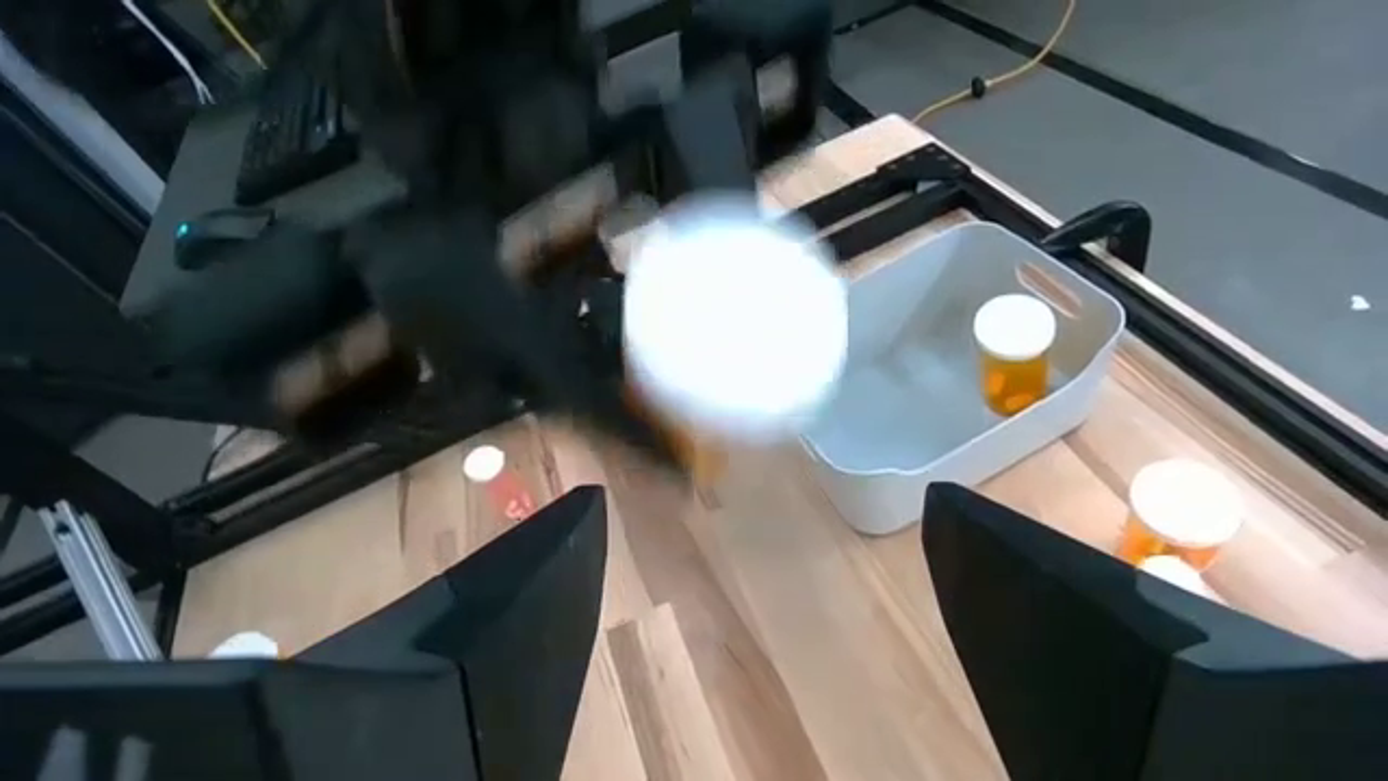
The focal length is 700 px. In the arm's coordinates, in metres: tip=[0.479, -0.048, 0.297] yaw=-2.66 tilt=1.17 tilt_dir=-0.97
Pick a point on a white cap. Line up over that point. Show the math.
White cap: pixel (1013, 322)
Spot straight below the gripper: below the image
Gap right in the image ≈ 0.119 m
Gap up in the image ≈ 0.269 m
Image right, in the arm's axes = (cos(yaw), sin(yaw)) = (cos(-2.66), sin(-2.66)) = (-0.886, -0.463)
Image up, in the arm's axes = (-sin(yaw), cos(yaw)) = (0.463, -0.886)
Move = gap right * image right + gap up * image up = 0.119 * (-0.886, -0.463) + 0.269 * (0.463, -0.886) = (0.019, -0.293) m
New position = tip + move = (0.479, -0.048) + (0.019, -0.293) = (0.498, -0.341) m
Distance to move = sqrt(0.019^2 + (-0.293)^2) = 0.294 m
Already lined up (within 0.02 m)? 0.294 >= 0.02, so no
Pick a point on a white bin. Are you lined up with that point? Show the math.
White bin: pixel (907, 432)
Spot straight below the gripper: below the image
Gap right in the image ≈ 0.048 m
Gap up in the image ≈ 0.255 m
Image right, in the arm's axes = (cos(yaw), sin(yaw)) = (cos(-2.66), sin(-2.66)) = (-0.886, -0.463)
Image up, in the arm's axes = (-sin(yaw), cos(yaw)) = (0.463, -0.886)
Move = gap right * image right + gap up * image up = 0.048 * (-0.886, -0.463) + 0.255 * (0.463, -0.886) = (0.076, -0.248) m
New position = tip + move = (0.479, -0.048) + (0.076, -0.248) = (0.555, -0.296) m
Distance to move = sqrt(0.076^2 + (-0.248)^2) = 0.259 m
Lined up (within 0.02 m)? 0.259 >= 0.02, so no
